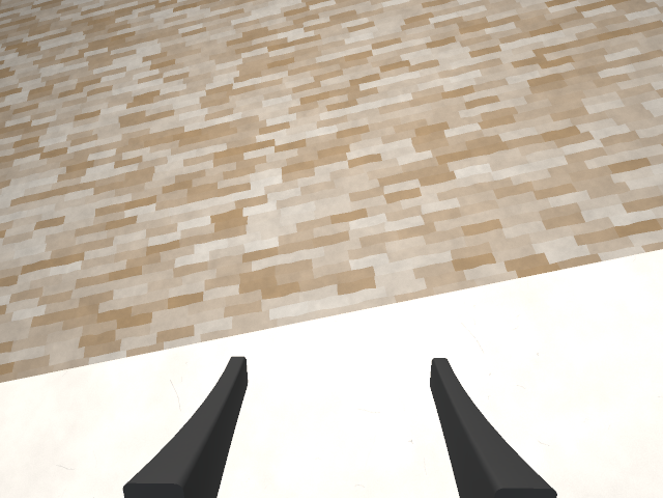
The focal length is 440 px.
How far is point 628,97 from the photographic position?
1.301m

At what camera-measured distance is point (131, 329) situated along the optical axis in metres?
1.203

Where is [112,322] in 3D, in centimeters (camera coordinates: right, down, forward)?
(-60.8, 20.3, 122.2)

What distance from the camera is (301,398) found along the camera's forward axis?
0.357 meters

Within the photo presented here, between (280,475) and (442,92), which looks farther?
(442,92)

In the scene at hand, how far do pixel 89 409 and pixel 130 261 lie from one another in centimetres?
101.1

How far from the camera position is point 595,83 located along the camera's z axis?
1344 mm

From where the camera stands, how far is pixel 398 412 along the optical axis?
34.0cm

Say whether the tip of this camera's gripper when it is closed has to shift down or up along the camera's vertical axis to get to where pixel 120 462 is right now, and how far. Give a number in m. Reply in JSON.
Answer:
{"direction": "down", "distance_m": 0.127}

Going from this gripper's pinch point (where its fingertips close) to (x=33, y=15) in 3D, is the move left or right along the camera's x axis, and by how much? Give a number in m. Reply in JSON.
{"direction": "left", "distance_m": 1.389}

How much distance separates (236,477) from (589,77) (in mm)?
1515

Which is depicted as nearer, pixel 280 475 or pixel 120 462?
pixel 280 475

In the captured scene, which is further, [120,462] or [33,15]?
[33,15]

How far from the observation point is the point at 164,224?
1.353m

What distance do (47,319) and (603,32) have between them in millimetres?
1935

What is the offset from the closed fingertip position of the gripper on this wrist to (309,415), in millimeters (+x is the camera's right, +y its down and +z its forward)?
(-20, 87, 188)

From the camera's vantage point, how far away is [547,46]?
144.6 centimetres

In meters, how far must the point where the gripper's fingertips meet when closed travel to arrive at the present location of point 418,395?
0.205

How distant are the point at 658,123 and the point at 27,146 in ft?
6.818

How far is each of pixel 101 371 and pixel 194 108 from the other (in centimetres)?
136.1

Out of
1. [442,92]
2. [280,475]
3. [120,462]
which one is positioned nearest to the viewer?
[280,475]

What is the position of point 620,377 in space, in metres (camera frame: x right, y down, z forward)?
(0.215, 0.095, 0.328)

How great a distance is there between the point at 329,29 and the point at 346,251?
37.40 inches

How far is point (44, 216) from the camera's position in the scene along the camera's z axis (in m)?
1.448

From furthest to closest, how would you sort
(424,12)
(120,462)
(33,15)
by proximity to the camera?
(33,15), (424,12), (120,462)

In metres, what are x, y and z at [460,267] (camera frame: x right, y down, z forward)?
(0.333, 0.047, 1.136)

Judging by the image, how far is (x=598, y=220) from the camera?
1136 mm
